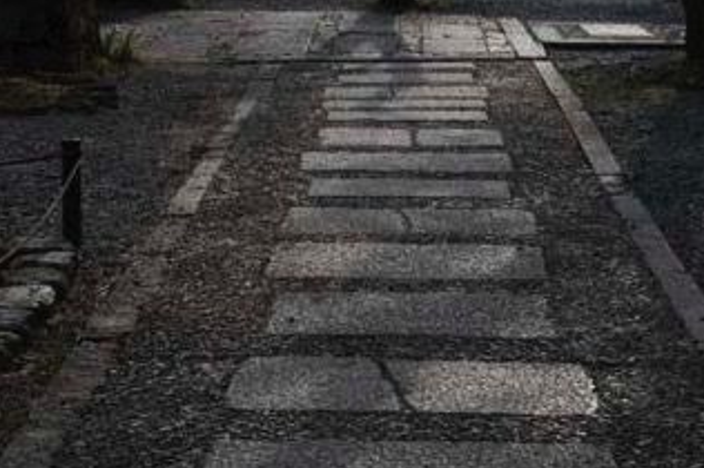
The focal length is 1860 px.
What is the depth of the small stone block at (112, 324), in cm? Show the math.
Edge pixels: (87, 330), (137, 318)
Actual span ≈ 17.5 cm
Span in pixels = √((137 − 87)² + (330 − 318)²) = 51 px
Depth = focal length × actual span / span in pixels = 1860 × 17.5 / 51 = 638.2 cm
